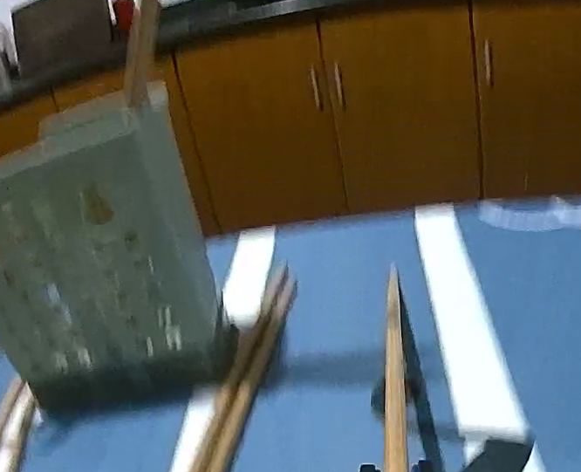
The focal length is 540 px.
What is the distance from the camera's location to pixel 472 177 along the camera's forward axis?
143.4 cm

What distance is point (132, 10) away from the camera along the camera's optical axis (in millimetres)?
1785

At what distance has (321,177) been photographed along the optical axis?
4.868 feet

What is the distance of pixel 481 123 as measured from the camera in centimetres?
135.5

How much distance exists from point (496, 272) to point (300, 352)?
5.11 inches

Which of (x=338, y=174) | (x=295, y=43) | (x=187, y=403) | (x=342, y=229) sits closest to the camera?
(x=187, y=403)

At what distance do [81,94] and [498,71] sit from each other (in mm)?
1120

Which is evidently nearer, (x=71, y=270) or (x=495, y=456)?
(x=495, y=456)

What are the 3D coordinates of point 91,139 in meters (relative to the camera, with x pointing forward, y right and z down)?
(0.213, -0.084, -0.043)

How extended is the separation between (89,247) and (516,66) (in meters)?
1.304

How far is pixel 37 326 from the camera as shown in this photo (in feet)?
0.859

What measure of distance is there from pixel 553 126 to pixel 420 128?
1.198 ft

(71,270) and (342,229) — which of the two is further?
(342,229)

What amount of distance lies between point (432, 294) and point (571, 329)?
0.277ft

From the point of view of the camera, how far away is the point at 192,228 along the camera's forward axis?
26.9cm

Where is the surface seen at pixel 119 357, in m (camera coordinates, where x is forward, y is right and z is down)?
(0.271, -0.092, 0.060)

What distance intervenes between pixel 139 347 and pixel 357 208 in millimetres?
1286

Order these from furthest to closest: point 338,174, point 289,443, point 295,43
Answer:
1. point 338,174
2. point 295,43
3. point 289,443

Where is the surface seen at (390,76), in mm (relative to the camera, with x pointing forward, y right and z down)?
(1332, 239, -417)

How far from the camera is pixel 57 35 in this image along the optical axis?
1.836 metres

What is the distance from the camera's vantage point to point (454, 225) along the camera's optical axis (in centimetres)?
37.2

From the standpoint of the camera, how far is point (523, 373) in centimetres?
23.1

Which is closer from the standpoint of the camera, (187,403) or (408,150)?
(187,403)
